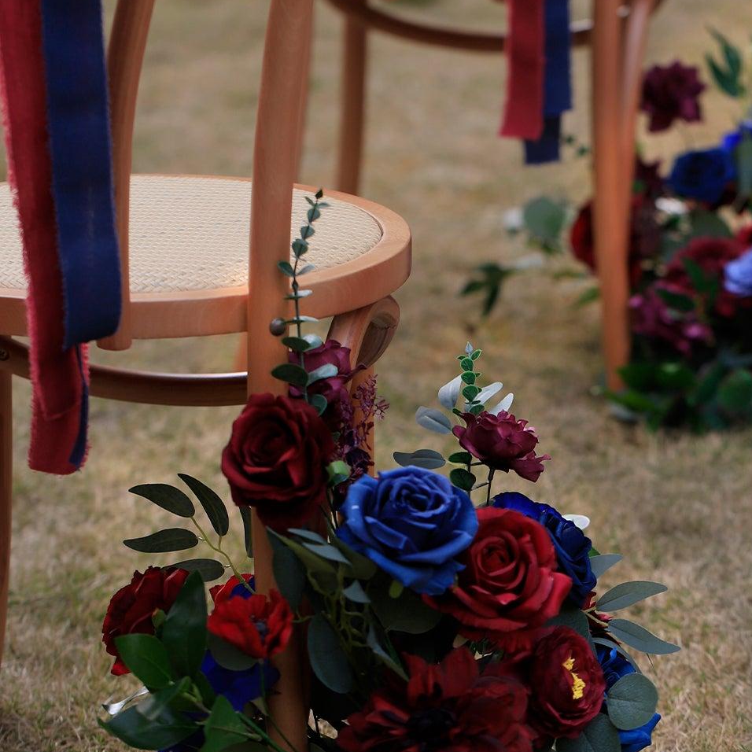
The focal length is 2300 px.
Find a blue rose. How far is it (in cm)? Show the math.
Position in the image: (411, 525)
Edges: (348, 491), (460, 554)
Apparent span = √((460 - 348)² + (554 - 491)²) = 129 px
Real span ≈ 8.7 cm
Distance from the camera = focal length · real span / apparent span = 2300 · 8.7 / 129 = 155.1 cm
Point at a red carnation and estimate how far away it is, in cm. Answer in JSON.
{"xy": [437, 747], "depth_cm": 157.5}
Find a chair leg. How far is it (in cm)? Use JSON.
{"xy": [614, 161], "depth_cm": 247.3}
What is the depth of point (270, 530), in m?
1.590
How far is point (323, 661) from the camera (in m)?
1.604
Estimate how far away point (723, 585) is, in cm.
209.4
